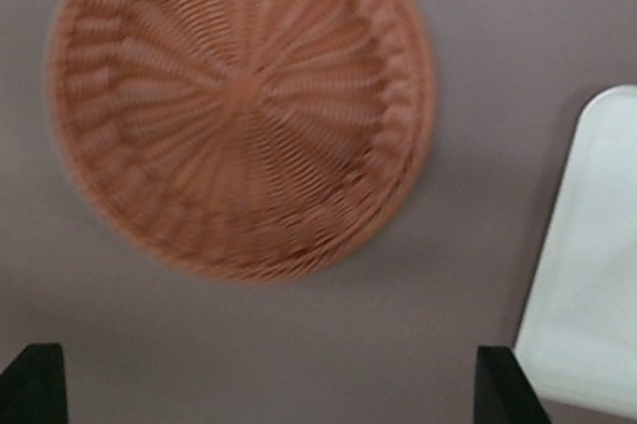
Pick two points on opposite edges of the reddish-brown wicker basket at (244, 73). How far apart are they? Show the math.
True span ≈ 29.0 cm
Edges: (49, 86), (433, 86)
Span in pixels = 433 − 49 = 384 px
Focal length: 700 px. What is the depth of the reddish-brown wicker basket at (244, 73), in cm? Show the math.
Depth = focal length × true span / span in pixels = 700 × 29.0 / 384 = 52.9 cm
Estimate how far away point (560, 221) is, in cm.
56.7
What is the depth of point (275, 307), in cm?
60.6
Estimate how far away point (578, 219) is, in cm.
56.6
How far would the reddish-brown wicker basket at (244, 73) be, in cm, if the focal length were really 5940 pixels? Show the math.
Depth = focal length × true span / span in pixels = 5940 × 29.0 / 384 = 448.6 cm
